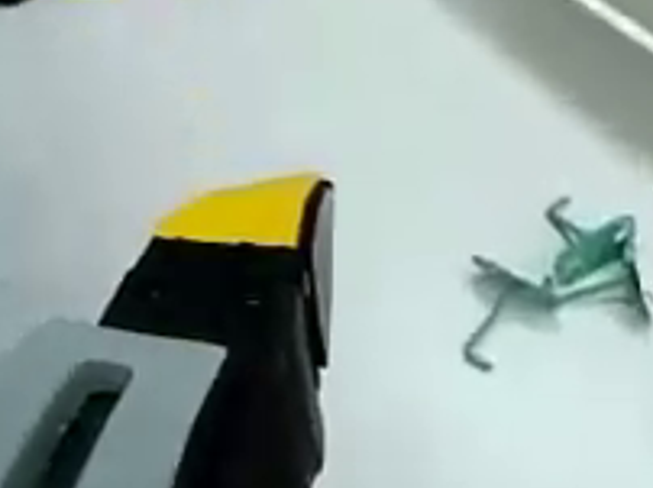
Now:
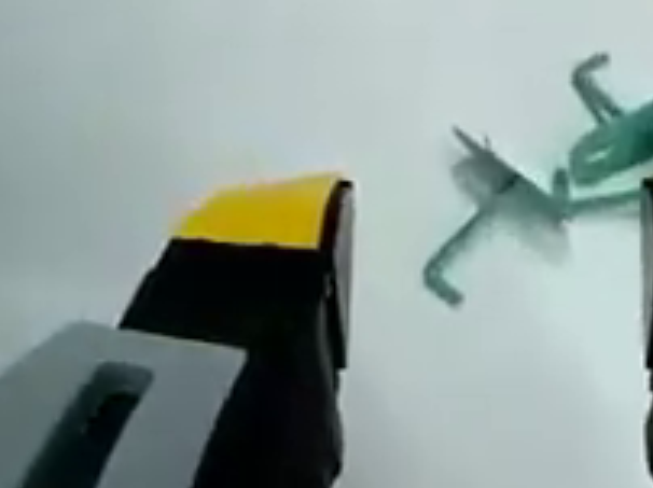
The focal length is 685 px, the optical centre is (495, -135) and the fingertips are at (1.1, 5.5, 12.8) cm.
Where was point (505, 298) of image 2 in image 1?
[516, 369]
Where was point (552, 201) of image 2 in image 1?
[545, 296]
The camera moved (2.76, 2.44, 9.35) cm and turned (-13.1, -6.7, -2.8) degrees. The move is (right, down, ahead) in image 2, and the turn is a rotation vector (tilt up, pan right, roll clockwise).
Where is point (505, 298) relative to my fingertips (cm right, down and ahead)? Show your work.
Same point in image 1: (516, 369)
Lens distortion: too large to triangulate
Estimated depth ≈ 16.2 cm
Right of the camera ≈ 0.3 cm
Down from the camera ≈ 12.0 cm
From the fingertips = (right, down, depth) − fingertips = (0.3, 12.0, 16.2) − (1.1, 5.5, 12.8) = (-0.8, 6.5, 3.4) cm
Would the fingertips close on that exact spot? no
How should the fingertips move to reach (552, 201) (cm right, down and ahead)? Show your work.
Same point in image 1: (545, 296)
Lens distortion: too large to triangulate
Estimated depth ≈ 18.1 cm
Right of the camera ≈ 1.6 cm
Down from the camera ≈ 9.7 cm
From the fingertips = (right, down, depth) − fingertips = (1.6, 9.7, 18.1) − (1.1, 5.5, 12.8) = (0.5, 4.2, 5.3) cm
Would the fingertips close on that exact spot? no
